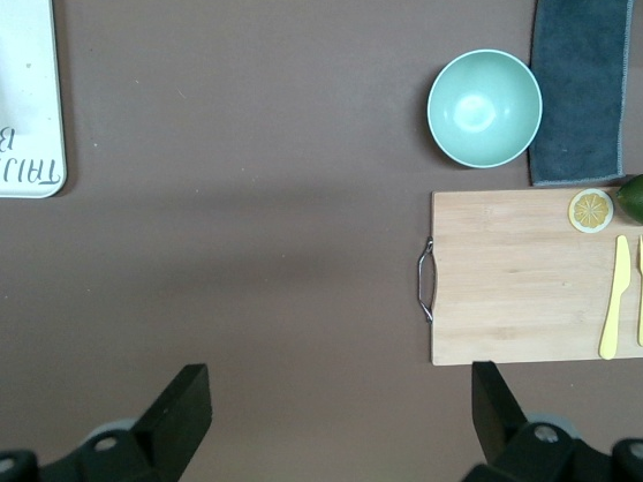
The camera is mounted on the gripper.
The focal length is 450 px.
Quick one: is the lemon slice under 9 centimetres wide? Yes
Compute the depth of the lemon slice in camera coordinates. Around 57.0 centimetres
